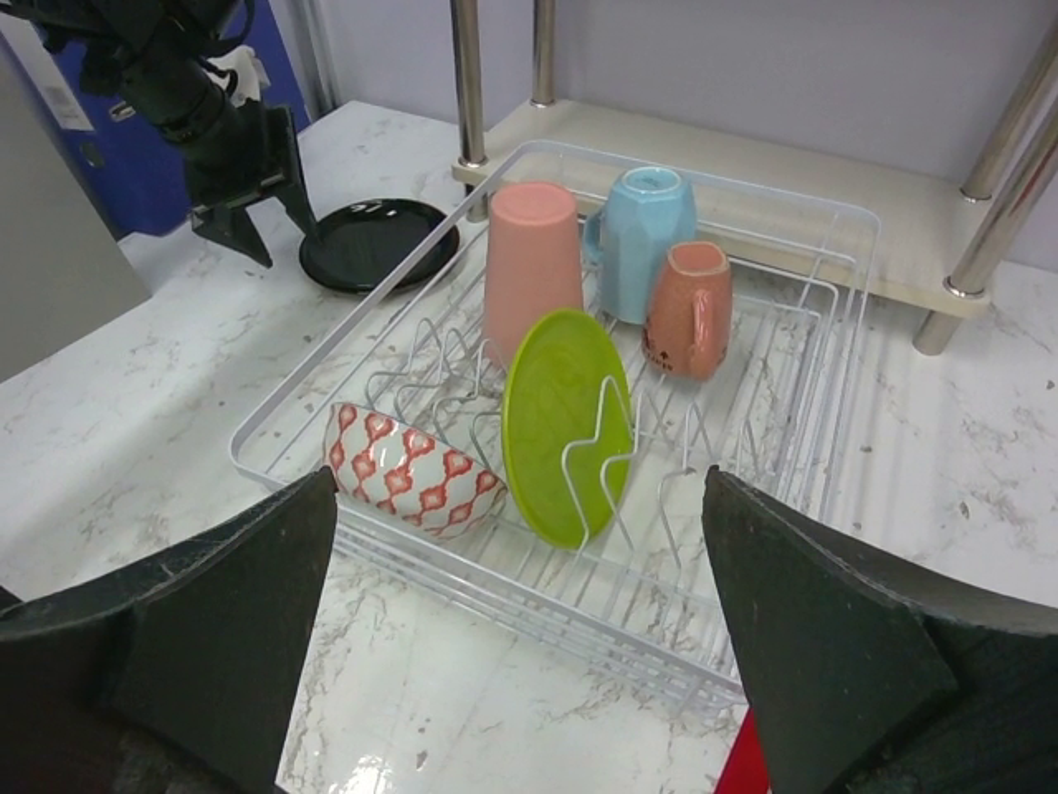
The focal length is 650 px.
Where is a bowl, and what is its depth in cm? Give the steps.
Location: (394, 467)
Endpoints: (324, 434), (489, 513)
Size in the image = sqrt((489 - 324)^2 + (513 - 434)^2) = 183 px
True size: about 10.2 cm
Distance = focal length * true size / size in the image = 650 * 10.2 / 183 = 36.2 cm
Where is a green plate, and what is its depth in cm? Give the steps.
Location: (564, 363)
Endpoints: (567, 310), (567, 546)
Size in the image = 546 - 310 = 236 px
True size: about 14.6 cm
Distance = focal length * true size / size in the image = 650 * 14.6 / 236 = 40.2 cm
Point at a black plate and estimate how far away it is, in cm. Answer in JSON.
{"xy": [366, 239], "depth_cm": 65.6}
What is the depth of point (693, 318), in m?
0.458
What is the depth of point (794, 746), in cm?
10.0
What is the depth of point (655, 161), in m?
0.659
